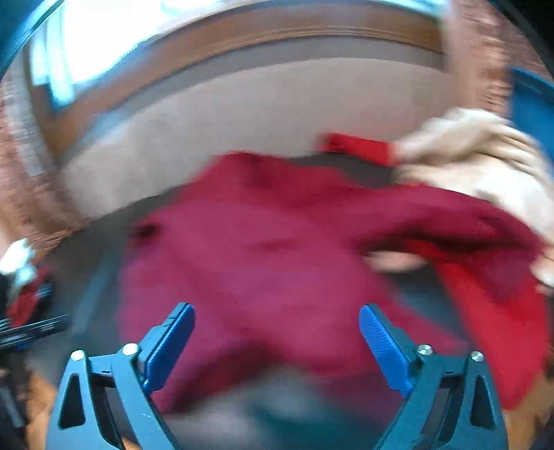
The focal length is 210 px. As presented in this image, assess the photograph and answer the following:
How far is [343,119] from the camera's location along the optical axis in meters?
0.496

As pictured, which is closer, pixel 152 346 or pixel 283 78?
pixel 152 346

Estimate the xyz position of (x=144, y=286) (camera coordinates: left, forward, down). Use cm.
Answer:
(18.1, 24.6, 6.2)

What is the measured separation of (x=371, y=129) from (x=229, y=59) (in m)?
0.429

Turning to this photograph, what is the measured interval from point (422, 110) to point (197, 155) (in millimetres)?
697

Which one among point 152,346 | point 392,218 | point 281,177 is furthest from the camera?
point 281,177

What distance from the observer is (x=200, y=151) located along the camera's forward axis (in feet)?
1.750

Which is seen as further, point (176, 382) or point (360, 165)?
point (360, 165)

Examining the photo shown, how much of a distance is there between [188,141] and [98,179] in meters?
0.385

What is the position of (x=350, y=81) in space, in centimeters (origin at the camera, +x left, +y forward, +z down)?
(-19.2, 42.5, -41.9)

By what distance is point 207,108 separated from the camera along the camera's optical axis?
17.96 inches

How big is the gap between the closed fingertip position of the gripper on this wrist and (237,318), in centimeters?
7.2

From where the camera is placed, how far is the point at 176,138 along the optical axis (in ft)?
1.632

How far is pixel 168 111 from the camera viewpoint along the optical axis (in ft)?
1.444

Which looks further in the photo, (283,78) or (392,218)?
(283,78)

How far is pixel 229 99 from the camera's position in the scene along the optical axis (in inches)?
17.60

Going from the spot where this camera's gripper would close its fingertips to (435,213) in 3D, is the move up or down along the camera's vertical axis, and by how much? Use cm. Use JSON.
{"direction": "up", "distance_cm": 7.0}

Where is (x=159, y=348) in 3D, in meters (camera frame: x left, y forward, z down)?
(0.048, 0.069, 0.044)

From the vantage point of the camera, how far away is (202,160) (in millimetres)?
552

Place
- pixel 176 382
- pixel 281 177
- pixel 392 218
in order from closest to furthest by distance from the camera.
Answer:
pixel 176 382
pixel 392 218
pixel 281 177

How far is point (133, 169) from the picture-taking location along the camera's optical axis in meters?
0.535

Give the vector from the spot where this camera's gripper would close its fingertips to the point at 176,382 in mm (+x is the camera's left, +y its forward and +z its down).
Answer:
(89, 11, 86)

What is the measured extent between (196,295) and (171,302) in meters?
0.035

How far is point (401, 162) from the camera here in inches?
14.18

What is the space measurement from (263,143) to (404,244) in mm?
441

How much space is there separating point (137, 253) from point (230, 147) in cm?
37.4

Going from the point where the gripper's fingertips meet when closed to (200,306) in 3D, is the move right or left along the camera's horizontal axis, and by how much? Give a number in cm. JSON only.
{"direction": "left", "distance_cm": 7.8}
